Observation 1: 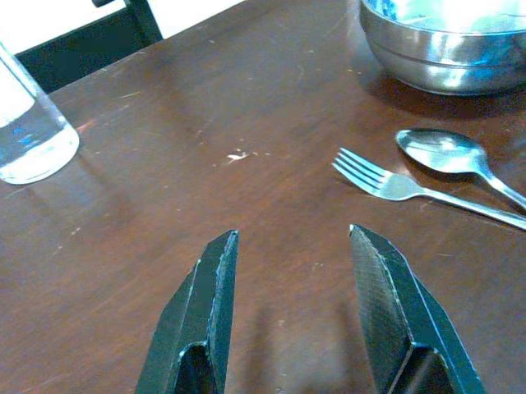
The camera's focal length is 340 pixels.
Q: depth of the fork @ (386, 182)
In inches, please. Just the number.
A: 9.3
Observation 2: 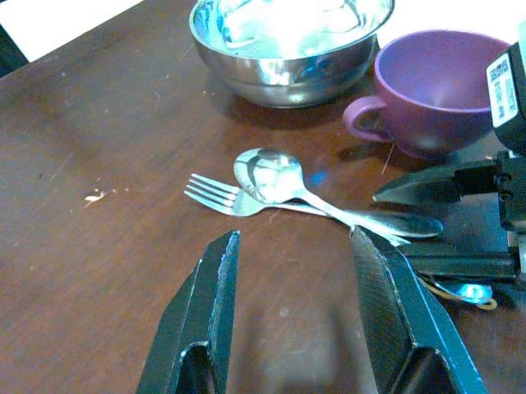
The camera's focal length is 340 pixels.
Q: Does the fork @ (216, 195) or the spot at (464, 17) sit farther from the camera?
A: spot at (464, 17)
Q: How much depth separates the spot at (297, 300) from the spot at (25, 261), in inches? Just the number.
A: 1.5
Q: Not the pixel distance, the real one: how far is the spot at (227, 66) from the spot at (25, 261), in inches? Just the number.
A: 8.3
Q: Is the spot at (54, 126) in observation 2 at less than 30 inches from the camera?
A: yes
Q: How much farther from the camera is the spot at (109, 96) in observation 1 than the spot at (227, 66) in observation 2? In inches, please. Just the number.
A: 4.6
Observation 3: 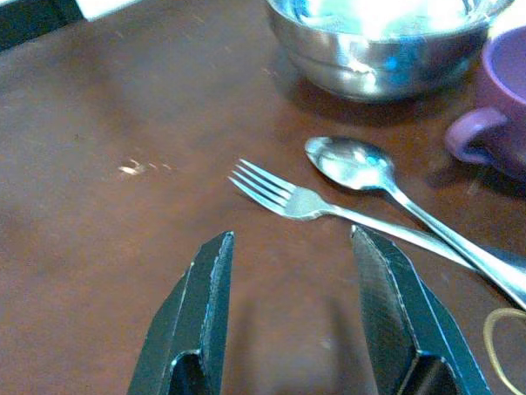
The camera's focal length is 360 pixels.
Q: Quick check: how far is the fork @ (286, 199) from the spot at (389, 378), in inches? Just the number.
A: 6.2
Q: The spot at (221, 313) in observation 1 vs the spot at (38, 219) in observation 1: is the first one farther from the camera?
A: no
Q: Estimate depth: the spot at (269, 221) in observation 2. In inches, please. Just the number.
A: 9.6
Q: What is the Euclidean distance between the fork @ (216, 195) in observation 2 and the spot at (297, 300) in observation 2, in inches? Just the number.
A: 4.0
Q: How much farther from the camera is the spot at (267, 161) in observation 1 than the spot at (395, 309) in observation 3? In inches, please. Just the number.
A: 7.7
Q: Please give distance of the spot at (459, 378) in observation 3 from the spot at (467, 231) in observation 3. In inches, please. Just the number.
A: 6.5
